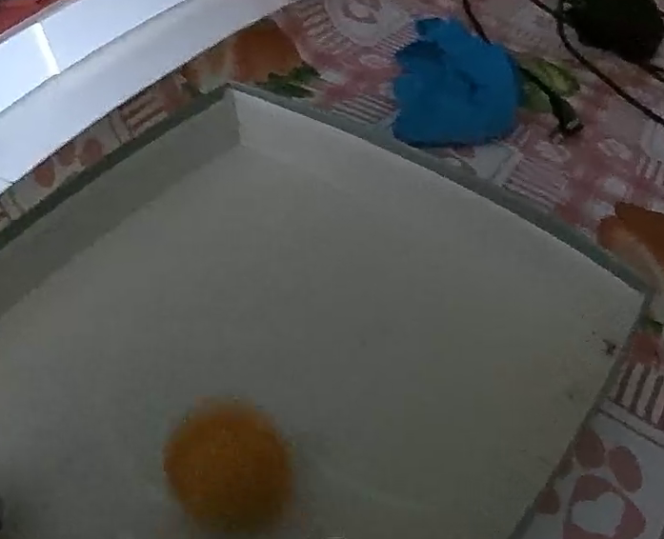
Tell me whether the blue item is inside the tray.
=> No, the blue item is lying outside the tray, on the patterned surface.
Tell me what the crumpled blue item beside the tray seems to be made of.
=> It seems to be made of a soft, thin material such as cloth or plastic.
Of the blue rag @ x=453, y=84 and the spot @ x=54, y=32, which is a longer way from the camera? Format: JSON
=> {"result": "spot @ x=54, y=32"}
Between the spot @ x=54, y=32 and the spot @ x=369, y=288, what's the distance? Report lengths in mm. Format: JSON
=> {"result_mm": 1538}
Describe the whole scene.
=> A shallow, pale tray with a blurry round orange object in it sits on a colorful patterned covering. A crumpled blue item and some dark cables lie beyond the tray, and part of a shiny white object shows at the upper left.
